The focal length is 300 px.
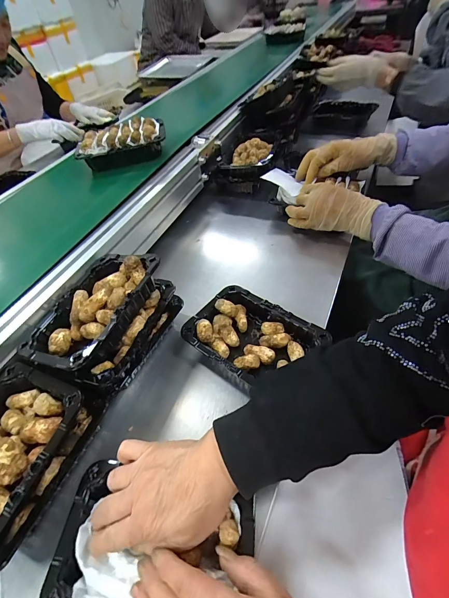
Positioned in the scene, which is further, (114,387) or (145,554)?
(114,387)

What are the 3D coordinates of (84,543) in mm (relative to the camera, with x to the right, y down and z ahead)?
(-138, 241, 300)

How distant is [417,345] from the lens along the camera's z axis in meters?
0.254

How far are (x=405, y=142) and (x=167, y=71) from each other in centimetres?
119.3

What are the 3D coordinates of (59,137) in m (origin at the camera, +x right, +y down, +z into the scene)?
(-0.550, -0.538, 1.012)

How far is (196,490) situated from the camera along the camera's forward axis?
0.891ft

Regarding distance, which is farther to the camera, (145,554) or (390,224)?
(390,224)

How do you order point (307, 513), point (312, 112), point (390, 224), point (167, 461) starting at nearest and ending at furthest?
point (167, 461), point (307, 513), point (390, 224), point (312, 112)

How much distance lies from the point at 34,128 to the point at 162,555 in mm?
1205

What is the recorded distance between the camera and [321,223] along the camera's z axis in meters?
0.585

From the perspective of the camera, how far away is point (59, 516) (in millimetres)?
355

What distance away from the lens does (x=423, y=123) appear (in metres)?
0.841

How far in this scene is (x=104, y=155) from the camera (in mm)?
614

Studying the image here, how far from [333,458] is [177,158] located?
24.49 inches

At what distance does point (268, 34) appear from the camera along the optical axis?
1.341 meters

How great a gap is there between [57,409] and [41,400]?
2.1 cm

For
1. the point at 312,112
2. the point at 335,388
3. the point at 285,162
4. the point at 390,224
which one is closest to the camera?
the point at 335,388

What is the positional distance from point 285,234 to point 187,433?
1.390 ft

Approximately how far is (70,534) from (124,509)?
0.238ft

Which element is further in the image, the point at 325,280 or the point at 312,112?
the point at 312,112

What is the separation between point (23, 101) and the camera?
114.6 cm

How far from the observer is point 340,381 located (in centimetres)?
26.6

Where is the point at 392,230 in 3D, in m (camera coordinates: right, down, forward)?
(0.272, -0.110, 0.492)
